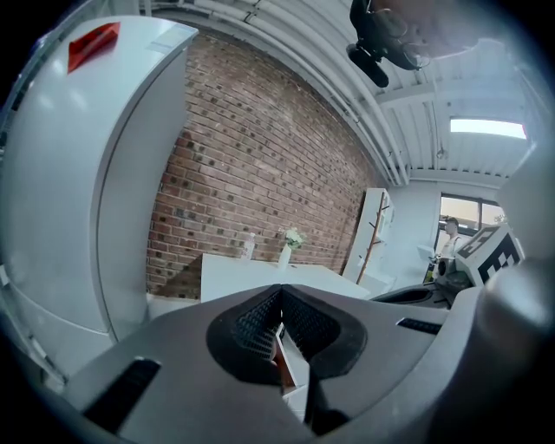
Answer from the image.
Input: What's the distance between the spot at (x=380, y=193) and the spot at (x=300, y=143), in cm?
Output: Straight line: 132.4 cm.
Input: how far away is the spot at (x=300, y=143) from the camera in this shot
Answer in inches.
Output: Somewhere near 39.9 in.
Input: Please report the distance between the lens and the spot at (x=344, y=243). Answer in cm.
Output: It's roughly 162.8 cm from the lens.
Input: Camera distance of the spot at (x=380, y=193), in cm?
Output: The spot at (x=380, y=193) sits about 150.4 cm away.
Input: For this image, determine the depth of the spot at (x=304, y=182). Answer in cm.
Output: 110.3 cm.
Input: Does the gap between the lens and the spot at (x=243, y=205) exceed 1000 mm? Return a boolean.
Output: false
